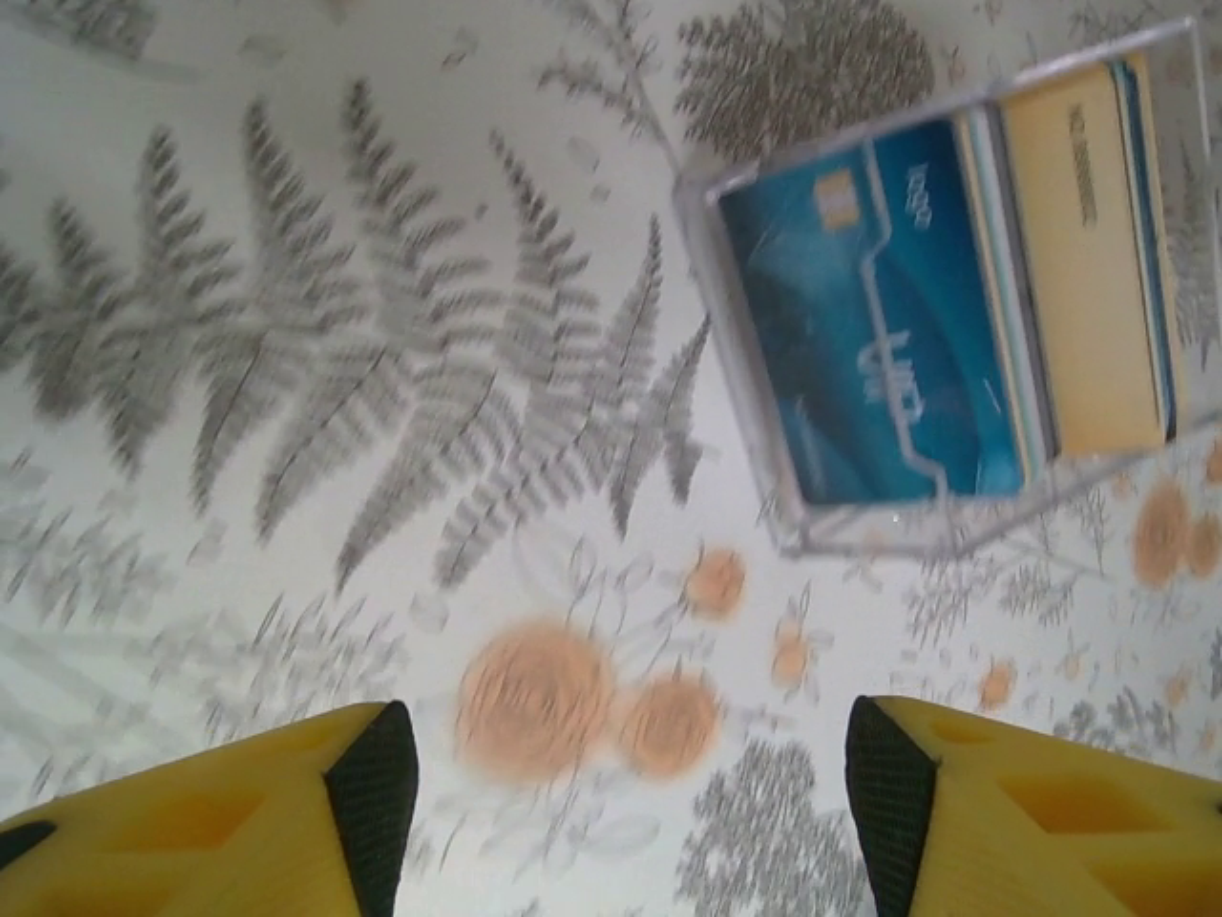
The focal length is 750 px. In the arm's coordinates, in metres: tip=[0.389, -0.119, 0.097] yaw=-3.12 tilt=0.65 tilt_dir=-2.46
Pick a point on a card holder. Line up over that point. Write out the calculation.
Card holder: at (902, 287)
Where the gripper would land: (438, 596)
Offset right in the image: about 0.092 m
Offset up in the image: about 0.066 m
Image right, in the arm's axes = (cos(yaw), sin(yaw)) = (cos(-3.12), sin(-3.12)) = (-1.000, -0.022)
Image up, in the arm's axes = (-sin(yaw), cos(yaw)) = (0.022, -1.000)
Move = offset right * image right + offset up * image up = 0.092 * (-1.000, -0.022) + 0.066 * (0.022, -1.000) = (-0.091, -0.068) m
Target = tip + move = (0.389, -0.119) + (-0.091, -0.068) = (0.298, -0.187) m
Distance to move = sqrt((-0.091)^2 + (-0.068)^2) = 0.114 m
Lined up before the move (within 0.02 m)? 0.114 >= 0.02, so no
